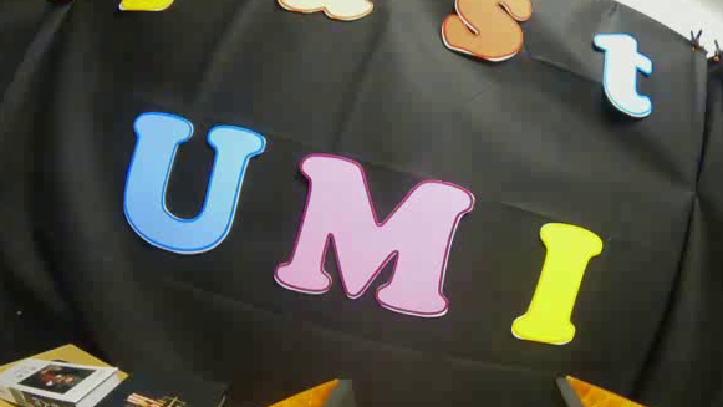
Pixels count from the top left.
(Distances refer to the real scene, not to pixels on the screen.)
measured distance the spot at pixel (x=528, y=257) to the spot at pixel (x=171, y=321): 0.818 m
est. distance the spot at pixel (x=681, y=98) to the spot at pixel (x=173, y=387): 1.432 m
range to the spot at pixel (x=528, y=257): 0.828 m
depth at the spot at pixel (x=253, y=153): 0.851 m
the spot at pixel (x=681, y=98) camera distance: 0.856 m
measured depth of the spot at pixel (x=683, y=15): 0.946 m
closest between the spot at pixel (x=244, y=108) and the spot at pixel (x=173, y=387): the spot at pixel (x=173, y=387)
